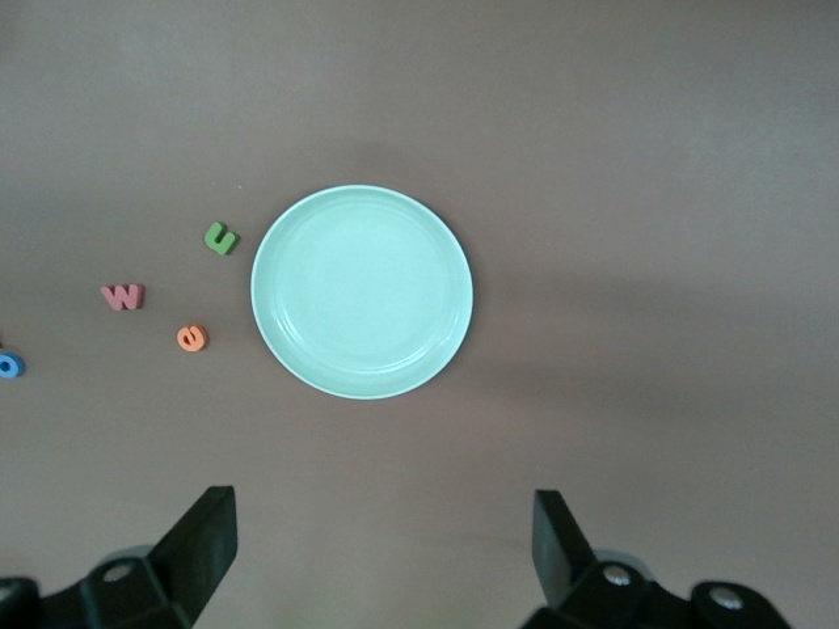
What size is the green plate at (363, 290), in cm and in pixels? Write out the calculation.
Actual size ≈ 19.8 cm
Opposite edges: (251, 292), (472, 292)
Size in the image = 472 − 251 = 221 px
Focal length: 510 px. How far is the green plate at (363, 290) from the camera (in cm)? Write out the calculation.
Depth = focal length × actual size / size in the image = 510 × 19.8 / 221 = 45.7 cm
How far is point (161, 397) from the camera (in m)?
0.518
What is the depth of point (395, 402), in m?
0.513
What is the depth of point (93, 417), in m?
0.527
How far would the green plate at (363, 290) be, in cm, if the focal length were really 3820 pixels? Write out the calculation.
Depth = focal length × actual size / size in the image = 3820 × 19.8 / 221 = 342.2 cm
